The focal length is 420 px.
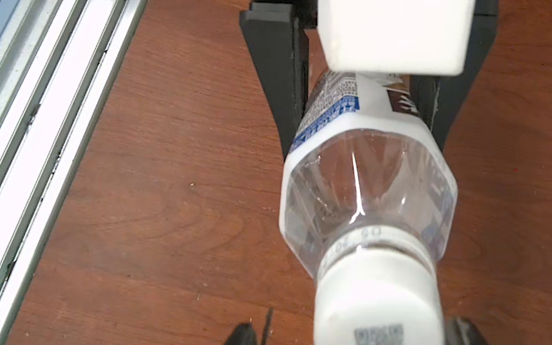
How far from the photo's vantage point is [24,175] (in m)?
0.37

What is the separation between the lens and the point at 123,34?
382 millimetres

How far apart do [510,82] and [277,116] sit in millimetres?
332

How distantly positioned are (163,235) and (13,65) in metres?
0.18

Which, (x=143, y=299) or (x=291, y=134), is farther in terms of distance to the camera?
(x=143, y=299)

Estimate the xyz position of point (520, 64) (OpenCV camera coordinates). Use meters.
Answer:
(0.250, -0.102, 0.386)

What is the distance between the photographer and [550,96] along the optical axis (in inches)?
15.08

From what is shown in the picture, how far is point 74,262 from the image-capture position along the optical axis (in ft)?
1.19

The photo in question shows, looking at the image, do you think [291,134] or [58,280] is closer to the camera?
[291,134]

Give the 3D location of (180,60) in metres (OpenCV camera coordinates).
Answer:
(-0.080, -0.093, 0.379)

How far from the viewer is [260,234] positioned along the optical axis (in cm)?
36.4

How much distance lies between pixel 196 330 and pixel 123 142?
14.9 cm

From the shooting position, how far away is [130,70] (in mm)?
378

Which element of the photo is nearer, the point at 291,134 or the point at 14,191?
the point at 291,134

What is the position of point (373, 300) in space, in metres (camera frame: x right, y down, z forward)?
(0.019, 0.023, 0.084)

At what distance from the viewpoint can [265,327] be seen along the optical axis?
14.00 inches

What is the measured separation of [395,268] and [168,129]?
0.31 metres

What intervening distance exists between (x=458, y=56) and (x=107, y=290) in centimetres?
33.9

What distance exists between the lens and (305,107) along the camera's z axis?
157mm

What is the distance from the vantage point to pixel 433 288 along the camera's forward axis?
86 millimetres

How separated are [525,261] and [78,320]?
0.37m
